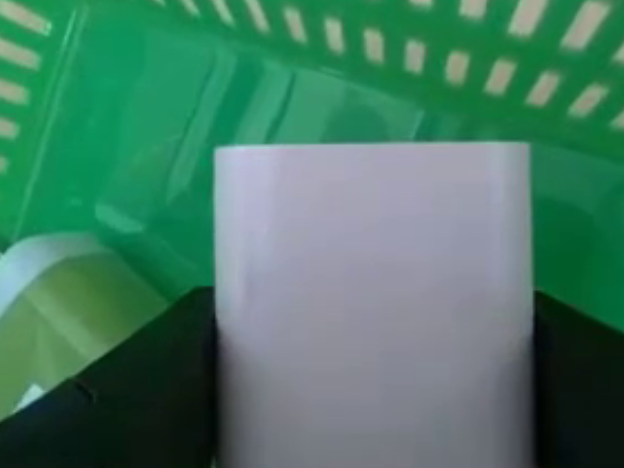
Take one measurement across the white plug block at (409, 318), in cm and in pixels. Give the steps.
True span ≈ 3.9 cm
Opposite edges: (218, 320), (531, 317)
Span in pixels = √((531 - 218)² + (320 - 317)²) = 313 px
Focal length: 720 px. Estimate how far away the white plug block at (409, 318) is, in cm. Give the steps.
Distance = focal length · true span / span in pixels = 720 · 3.9 / 313 = 9.0 cm
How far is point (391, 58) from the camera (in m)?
0.12
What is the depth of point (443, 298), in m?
0.09
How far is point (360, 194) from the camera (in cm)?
8.8
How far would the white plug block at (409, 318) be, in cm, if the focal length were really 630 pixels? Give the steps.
Distance = focal length · true span / span in pixels = 630 · 3.9 / 313 = 7.8 cm
